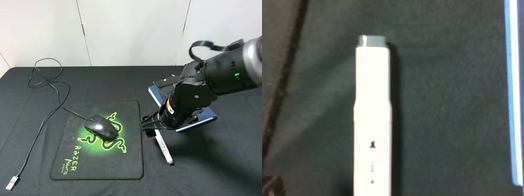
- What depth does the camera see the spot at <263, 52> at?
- 158 millimetres.
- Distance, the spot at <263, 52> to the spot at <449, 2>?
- 87 millimetres.
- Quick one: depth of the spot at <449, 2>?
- 165 millimetres.
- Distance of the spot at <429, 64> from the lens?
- 165 millimetres.
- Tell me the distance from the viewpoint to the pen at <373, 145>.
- 146 millimetres.
